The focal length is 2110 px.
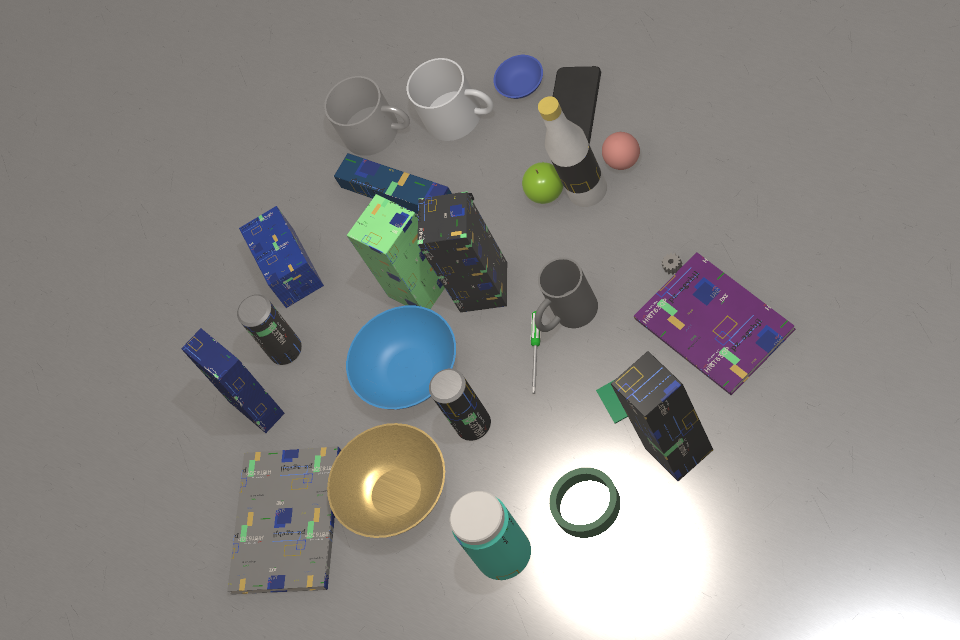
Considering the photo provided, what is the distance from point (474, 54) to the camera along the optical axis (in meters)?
3.336

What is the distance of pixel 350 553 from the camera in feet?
9.790

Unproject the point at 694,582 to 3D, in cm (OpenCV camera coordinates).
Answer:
(28.6, 35.0, 281.4)

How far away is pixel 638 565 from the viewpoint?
2.849 meters

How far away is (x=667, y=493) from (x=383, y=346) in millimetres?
501

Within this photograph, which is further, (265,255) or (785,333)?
(265,255)

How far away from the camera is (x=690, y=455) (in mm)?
2862

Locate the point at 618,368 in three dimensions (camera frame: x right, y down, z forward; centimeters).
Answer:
(19.7, 6.9, 299.9)

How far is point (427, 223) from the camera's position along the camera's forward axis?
116.36 inches

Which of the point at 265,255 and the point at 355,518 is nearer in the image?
the point at 355,518

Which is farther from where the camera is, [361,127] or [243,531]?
[361,127]

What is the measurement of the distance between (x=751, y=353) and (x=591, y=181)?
0.364m

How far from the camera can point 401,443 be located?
9.899ft

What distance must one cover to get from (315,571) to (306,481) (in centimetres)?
14.3

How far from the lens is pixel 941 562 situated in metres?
2.729

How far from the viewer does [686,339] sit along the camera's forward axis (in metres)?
2.976

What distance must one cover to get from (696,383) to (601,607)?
349mm
